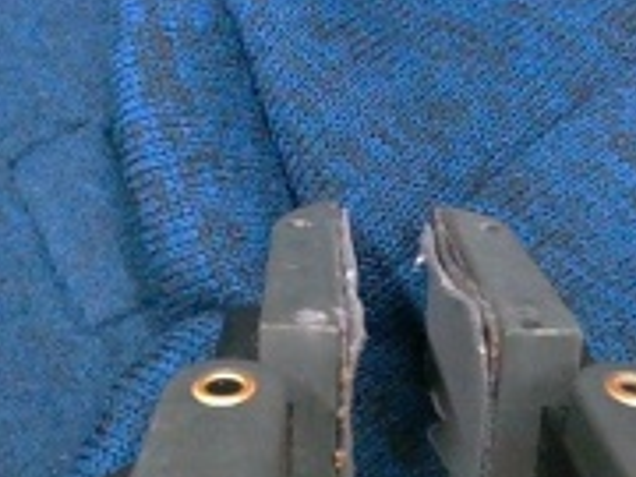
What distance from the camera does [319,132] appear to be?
107 mm

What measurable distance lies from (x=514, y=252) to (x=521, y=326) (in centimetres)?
1.6

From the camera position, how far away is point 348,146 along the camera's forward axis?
10.6cm

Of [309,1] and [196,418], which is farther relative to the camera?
[309,1]

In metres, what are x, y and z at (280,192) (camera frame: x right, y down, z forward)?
(-0.005, -0.006, 0.107)

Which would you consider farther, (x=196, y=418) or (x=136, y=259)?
(x=136, y=259)

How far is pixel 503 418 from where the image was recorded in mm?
75

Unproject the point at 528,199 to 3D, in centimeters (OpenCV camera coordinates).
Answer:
(2.8, -0.5, 10.3)

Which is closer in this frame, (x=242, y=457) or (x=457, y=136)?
(x=242, y=457)

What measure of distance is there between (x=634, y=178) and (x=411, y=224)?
0.03 m

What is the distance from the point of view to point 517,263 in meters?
0.09

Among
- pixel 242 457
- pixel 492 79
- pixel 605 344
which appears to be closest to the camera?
pixel 242 457

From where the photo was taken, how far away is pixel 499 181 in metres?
0.10

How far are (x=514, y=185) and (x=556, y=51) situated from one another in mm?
26

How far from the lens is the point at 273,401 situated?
2.68 inches

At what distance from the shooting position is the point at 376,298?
99 mm

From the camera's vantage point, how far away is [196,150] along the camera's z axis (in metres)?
0.10

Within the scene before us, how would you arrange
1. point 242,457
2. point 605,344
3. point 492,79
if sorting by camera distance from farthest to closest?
point 492,79
point 605,344
point 242,457

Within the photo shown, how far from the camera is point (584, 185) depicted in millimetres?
103

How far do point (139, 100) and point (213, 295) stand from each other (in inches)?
1.17

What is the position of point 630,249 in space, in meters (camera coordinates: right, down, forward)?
(0.040, 0.001, 0.097)

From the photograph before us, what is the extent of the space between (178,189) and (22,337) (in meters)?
0.03

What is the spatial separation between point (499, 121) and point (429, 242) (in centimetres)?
2.8
